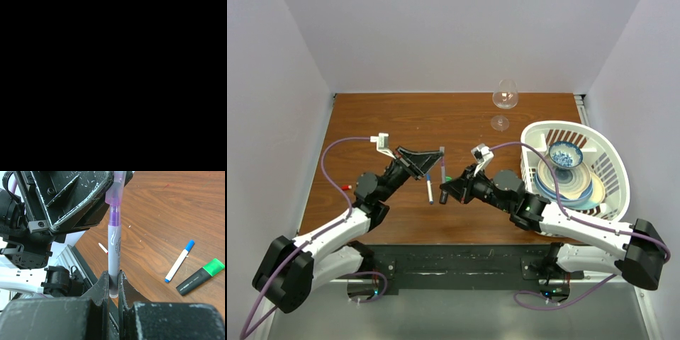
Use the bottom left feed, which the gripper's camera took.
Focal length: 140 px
Q1. What's the camera depth reading for the thin grey pen at (114, 250), in inches? Round it. Tell me briefly.
A1. It's roughly 5 inches from the lens.

Q2. Estimate the distance that separates the pale pink translucent cap at (117, 187) and the green cap at (213, 267). I need it in inches. Round it. Tell me briefly.
A2. ~11 inches

Q3. So how far away from us is the spot at pixel (89, 275) in this picture, in inches? Round it. Tell me briefly.
A3. Maybe 21 inches.

Q4. Is the green cap at (213, 267) or the blue cap at (190, 245) the nearer one? Tell me briefly.
A4. Looks like the green cap.

Q5. Range to the pale pink translucent cap at (117, 187), in inches? Round it. Tell me briefly.
A5. It's 4 inches away.

Q6. between the spot at pixel (190, 274) and the spot at pixel (218, 183) which is further from camera
Tell me briefly.
A6. It would be the spot at pixel (218, 183).

Q7. Order the spot at pixel (56, 219) and the spot at pixel (34, 250) by distance to the camera: which is closest? Tell me briefly.
A7. Pretty sure it's the spot at pixel (56, 219).

